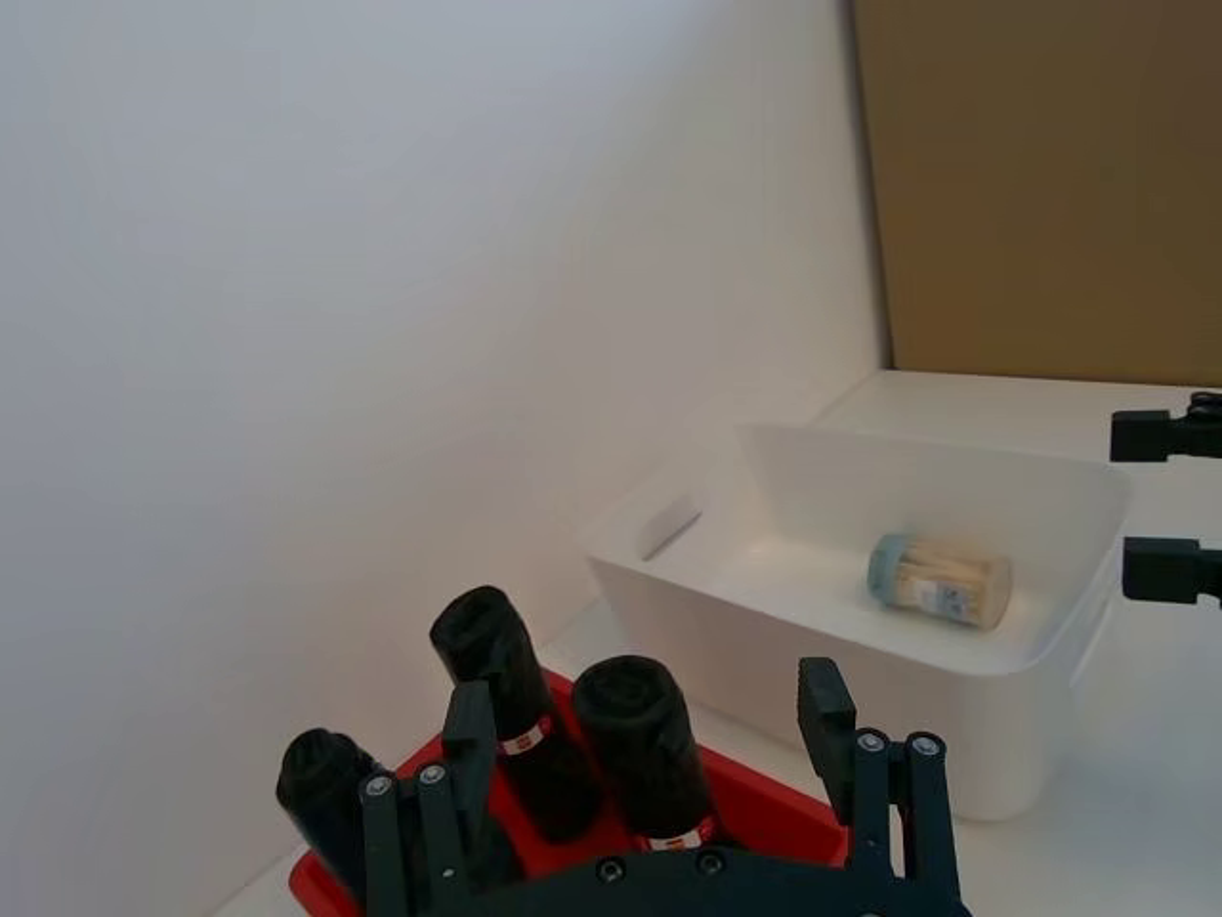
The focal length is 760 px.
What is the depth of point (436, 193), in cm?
49.6
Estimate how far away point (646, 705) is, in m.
0.291
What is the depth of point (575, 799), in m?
0.414
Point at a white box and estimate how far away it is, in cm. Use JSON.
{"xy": [732, 562], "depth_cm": 62.3}
